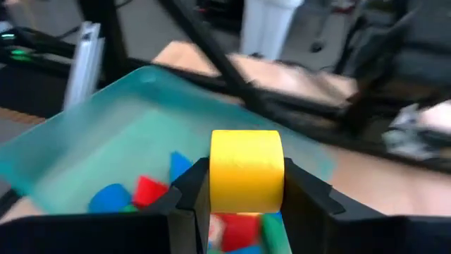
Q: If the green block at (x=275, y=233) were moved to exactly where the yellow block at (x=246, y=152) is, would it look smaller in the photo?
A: no
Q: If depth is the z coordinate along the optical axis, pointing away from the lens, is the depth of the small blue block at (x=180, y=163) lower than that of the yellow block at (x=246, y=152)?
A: no
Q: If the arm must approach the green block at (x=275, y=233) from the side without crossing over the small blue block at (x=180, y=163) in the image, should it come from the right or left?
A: right
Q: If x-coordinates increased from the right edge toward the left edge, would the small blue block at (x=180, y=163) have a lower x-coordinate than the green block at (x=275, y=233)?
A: no
